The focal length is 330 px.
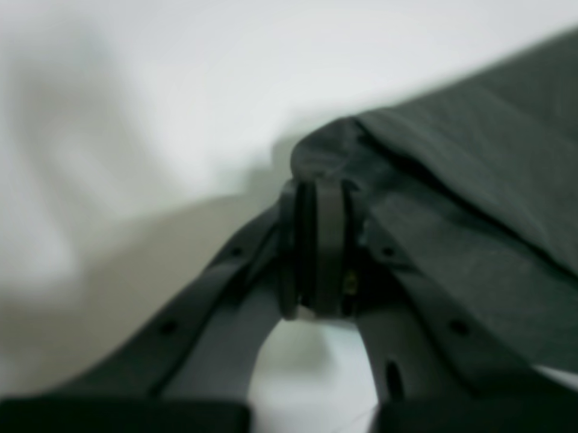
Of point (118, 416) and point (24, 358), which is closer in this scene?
point (118, 416)

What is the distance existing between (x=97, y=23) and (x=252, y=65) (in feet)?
0.217

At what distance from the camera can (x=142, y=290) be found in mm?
122

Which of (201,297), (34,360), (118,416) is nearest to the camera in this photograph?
(118,416)

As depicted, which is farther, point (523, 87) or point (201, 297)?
point (523, 87)

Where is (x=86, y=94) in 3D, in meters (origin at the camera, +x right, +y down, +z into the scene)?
(-0.079, -0.048, 0.136)

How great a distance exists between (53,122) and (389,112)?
0.131 m

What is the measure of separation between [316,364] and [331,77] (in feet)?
0.374

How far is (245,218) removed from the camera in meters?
0.126

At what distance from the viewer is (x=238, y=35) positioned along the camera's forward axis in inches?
5.47

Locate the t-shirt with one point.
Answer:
[528, 198]

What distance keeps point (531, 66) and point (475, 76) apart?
0.026 metres

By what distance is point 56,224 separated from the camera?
5.00 inches

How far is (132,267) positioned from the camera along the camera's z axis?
0.123 m

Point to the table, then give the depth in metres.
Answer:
(108, 121), 0.134 metres

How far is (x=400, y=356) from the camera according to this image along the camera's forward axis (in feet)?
0.233

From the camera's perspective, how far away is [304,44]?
13.8 cm

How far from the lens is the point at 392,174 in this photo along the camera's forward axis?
127 millimetres

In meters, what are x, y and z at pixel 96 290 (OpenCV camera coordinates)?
(-0.068, 0.026, 0.122)
